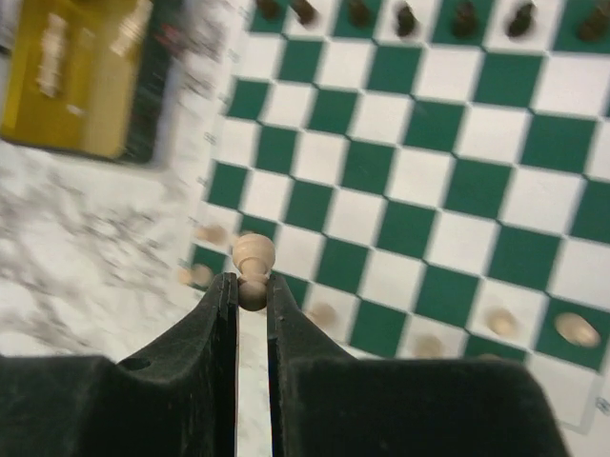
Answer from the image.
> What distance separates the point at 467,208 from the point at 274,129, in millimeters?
About 156 millimeters apart.
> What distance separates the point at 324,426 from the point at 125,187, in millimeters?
About 396 millimeters apart.
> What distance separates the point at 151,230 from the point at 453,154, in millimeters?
About 260 millimeters apart.
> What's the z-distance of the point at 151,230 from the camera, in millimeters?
Roughly 371 millimeters from the viewpoint.
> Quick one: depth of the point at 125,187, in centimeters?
Approximately 38.3 centimeters.
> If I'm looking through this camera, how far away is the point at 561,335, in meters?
Its depth is about 0.263 meters.
